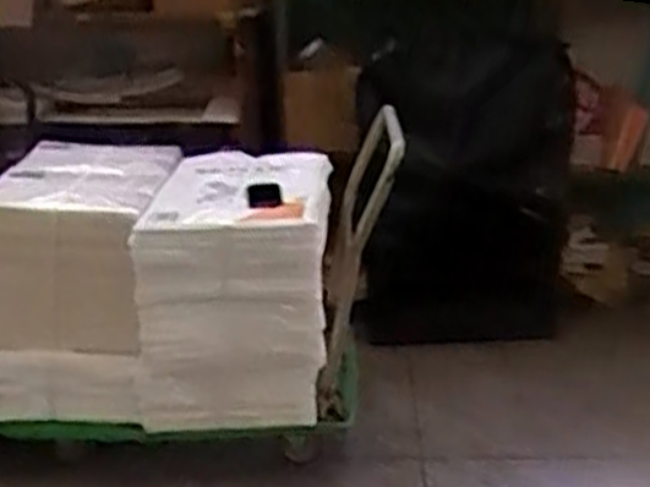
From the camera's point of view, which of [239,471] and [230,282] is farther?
[239,471]

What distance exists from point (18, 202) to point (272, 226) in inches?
19.85

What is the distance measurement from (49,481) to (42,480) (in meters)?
0.016

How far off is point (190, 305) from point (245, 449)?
426 millimetres

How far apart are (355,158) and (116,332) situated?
595 millimetres

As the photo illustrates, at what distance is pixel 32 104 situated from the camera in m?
2.074

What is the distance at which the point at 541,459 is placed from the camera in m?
2.064

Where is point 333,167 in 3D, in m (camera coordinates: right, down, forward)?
(0.018, -0.163, 1.981)

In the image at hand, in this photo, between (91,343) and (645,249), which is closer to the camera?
(91,343)

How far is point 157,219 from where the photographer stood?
175.5 centimetres

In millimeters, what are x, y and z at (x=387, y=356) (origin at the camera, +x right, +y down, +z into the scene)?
(158, 287, 2354)

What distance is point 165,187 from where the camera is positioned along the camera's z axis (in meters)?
1.766

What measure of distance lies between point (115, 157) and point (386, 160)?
1.855 ft

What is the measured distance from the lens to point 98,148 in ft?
6.327

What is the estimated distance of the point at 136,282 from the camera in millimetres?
1695

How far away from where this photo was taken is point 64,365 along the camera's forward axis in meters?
1.835

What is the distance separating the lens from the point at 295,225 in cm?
157.8

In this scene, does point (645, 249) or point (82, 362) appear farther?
point (645, 249)

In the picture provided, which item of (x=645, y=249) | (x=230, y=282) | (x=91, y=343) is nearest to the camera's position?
(x=230, y=282)

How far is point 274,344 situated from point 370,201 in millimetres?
347

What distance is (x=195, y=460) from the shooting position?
1945 mm

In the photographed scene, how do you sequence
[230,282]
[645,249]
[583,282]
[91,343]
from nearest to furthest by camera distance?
[230,282] → [91,343] → [645,249] → [583,282]

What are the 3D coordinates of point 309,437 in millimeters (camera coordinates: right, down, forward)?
(-36, 442, 2116)
